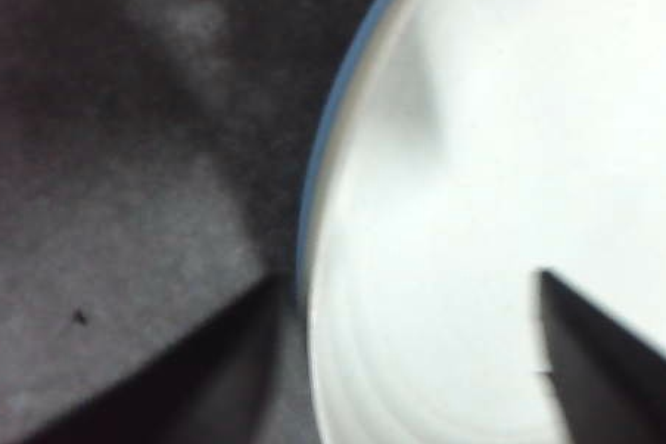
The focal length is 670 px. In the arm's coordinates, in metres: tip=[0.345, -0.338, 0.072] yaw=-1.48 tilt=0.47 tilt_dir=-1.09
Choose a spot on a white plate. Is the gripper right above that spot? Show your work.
White plate: at (604, 83)
Where the gripper would land: (355, 235)
Gap right in the picture ≈ 0.074 m
Gap up in the picture ≈ 0.030 m
Picture right, in the arm's axes = (cos(yaw), sin(yaw)) = (cos(-1.48), sin(-1.48)) = (0.091, -0.996)
Picture up, in the arm's axes = (-sin(yaw), cos(yaw)) = (0.996, 0.091)
Move = gap right × picture right + gap up × picture up = 0.074 × (0.091, -0.996) + 0.030 × (0.996, 0.091) = (0.037, -0.071) m
Target = tip + move = (0.345, -0.338) + (0.037, -0.071) = (0.382, -0.409) m
Distance to move = √(0.037² + (-0.071)²) = 0.080 m
Lined up (within 0.02 m)? 0.080 ≥ 0.02, so no
